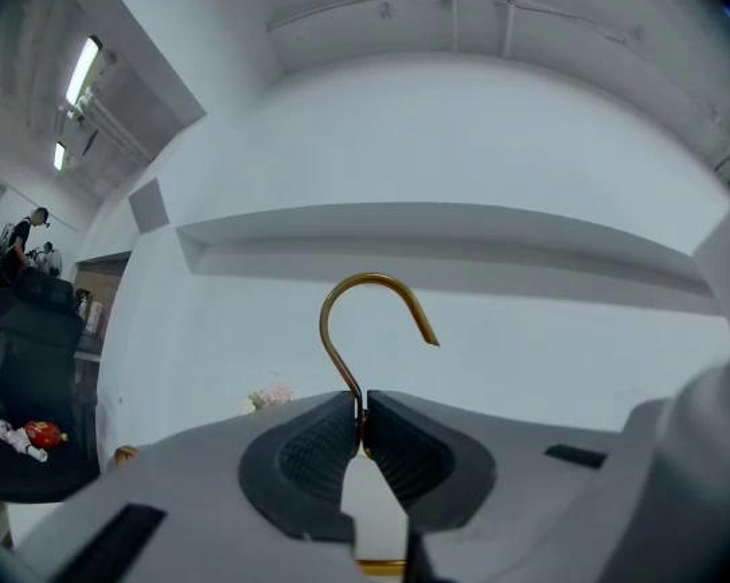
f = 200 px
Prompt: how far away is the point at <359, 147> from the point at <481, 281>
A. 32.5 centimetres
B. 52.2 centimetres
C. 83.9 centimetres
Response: B. 52.2 centimetres

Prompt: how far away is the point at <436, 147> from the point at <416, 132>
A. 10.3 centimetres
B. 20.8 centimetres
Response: A. 10.3 centimetres

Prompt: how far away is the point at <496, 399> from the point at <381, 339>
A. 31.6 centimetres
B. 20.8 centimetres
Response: A. 31.6 centimetres

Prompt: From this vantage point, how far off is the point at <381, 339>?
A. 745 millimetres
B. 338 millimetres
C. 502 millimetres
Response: C. 502 millimetres

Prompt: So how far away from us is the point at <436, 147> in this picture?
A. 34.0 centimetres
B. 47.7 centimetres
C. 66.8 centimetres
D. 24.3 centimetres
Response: B. 47.7 centimetres

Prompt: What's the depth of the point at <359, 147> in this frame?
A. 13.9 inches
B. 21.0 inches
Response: B. 21.0 inches

